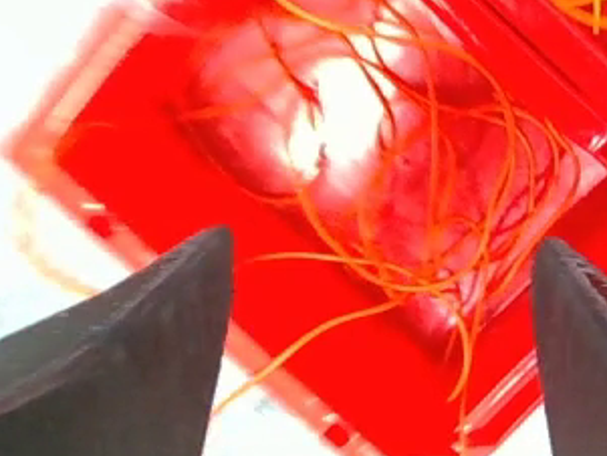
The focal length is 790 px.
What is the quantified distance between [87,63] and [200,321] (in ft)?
0.357

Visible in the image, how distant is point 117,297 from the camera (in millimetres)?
114

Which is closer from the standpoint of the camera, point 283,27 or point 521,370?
point 521,370

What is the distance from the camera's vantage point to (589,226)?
0.864 ft

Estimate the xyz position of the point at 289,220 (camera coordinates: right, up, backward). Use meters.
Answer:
(-0.005, 0.003, -0.297)

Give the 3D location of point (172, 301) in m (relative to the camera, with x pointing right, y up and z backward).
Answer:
(-0.019, -0.010, -0.120)

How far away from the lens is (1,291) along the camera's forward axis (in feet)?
1.102

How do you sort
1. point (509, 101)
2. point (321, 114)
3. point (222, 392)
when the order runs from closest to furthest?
point (509, 101) → point (321, 114) → point (222, 392)

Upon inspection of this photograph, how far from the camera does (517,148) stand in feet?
0.892

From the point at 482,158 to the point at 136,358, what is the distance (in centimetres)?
19.5

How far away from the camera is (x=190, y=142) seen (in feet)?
0.956

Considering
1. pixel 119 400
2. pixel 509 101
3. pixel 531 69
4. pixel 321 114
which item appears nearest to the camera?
pixel 119 400

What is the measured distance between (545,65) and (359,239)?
119 millimetres

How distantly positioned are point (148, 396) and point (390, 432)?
0.143 metres

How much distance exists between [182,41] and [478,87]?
10.4cm

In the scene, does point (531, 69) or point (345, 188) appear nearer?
point (531, 69)

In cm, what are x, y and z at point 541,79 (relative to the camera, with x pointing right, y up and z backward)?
(6.1, 3.8, -19.4)

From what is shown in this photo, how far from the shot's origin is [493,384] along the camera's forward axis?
25.6cm

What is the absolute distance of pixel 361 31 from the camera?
0.898ft

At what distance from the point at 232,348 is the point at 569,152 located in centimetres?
13.2

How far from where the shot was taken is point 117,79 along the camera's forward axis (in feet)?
0.732

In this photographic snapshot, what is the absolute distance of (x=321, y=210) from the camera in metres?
0.295

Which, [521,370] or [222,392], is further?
[222,392]
